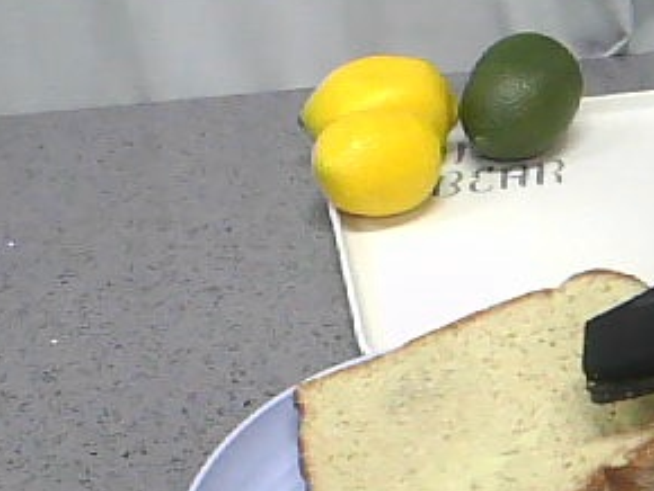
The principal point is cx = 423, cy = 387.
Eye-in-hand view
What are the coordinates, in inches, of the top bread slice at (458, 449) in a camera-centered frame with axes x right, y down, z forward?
(0.5, 0.8, 14.2)

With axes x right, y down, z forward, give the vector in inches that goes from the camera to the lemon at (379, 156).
(-0.9, -4.7, 22.7)

